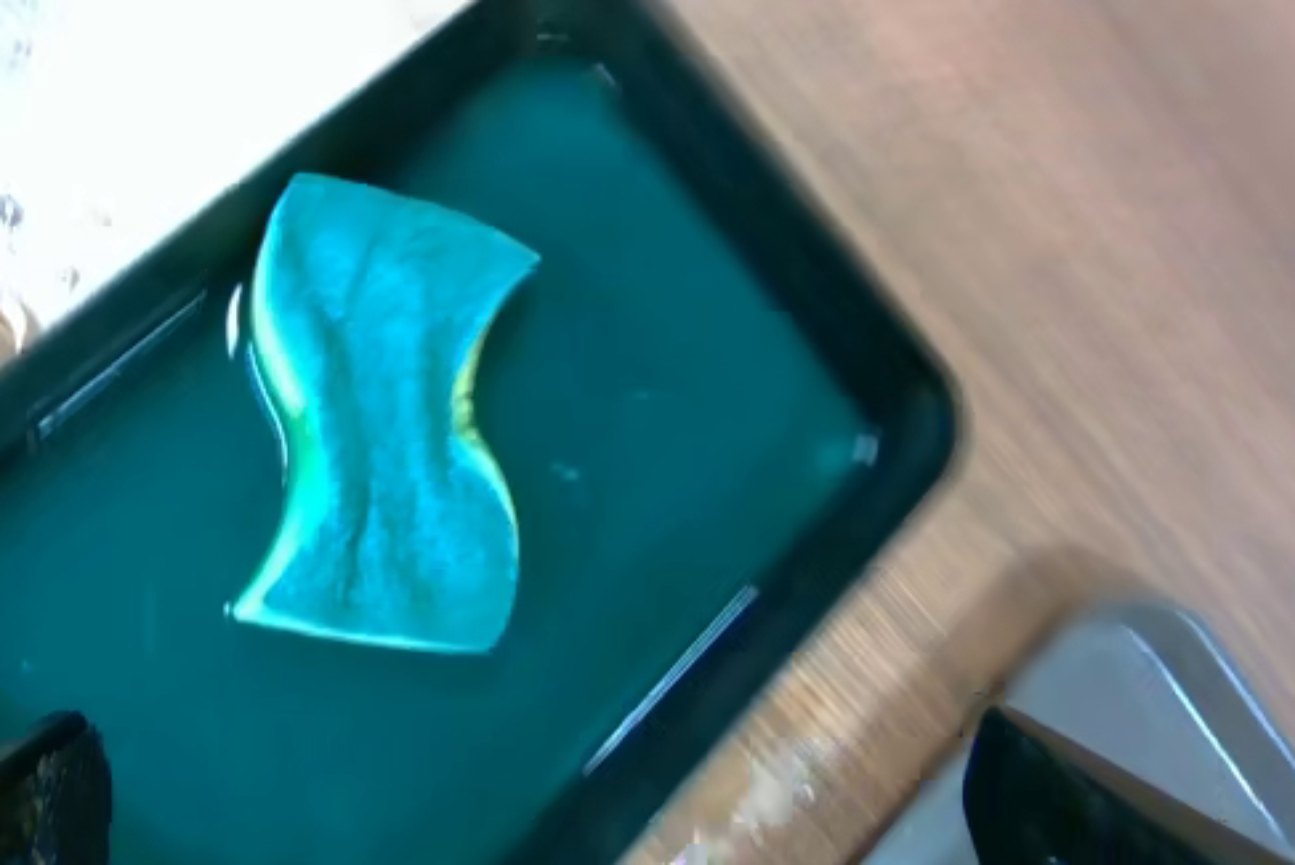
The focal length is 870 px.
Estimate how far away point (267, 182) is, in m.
0.211
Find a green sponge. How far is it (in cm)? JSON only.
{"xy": [384, 427], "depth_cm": 21.3}
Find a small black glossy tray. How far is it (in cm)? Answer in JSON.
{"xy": [753, 477], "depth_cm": 27.5}
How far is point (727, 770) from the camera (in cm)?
27.0
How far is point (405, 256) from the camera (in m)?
0.216
